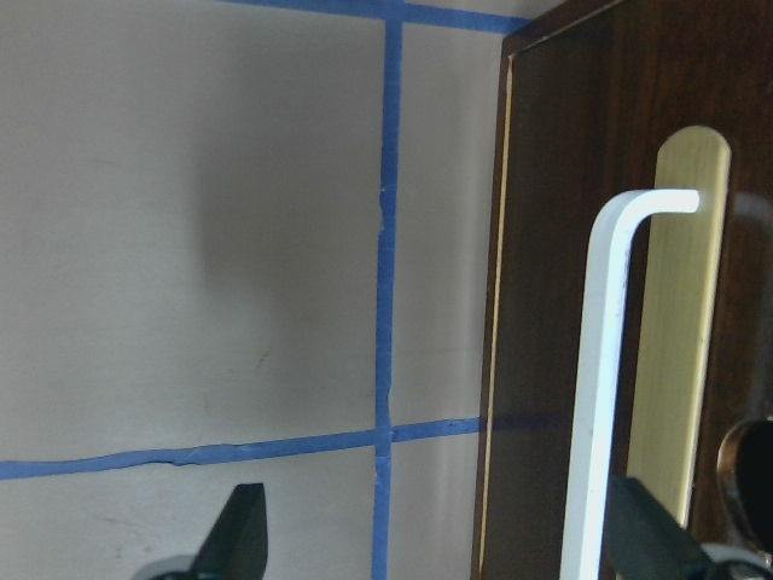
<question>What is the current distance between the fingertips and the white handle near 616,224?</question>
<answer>roughly 10.0 cm</answer>
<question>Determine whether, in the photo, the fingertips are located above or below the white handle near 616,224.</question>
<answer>below</answer>
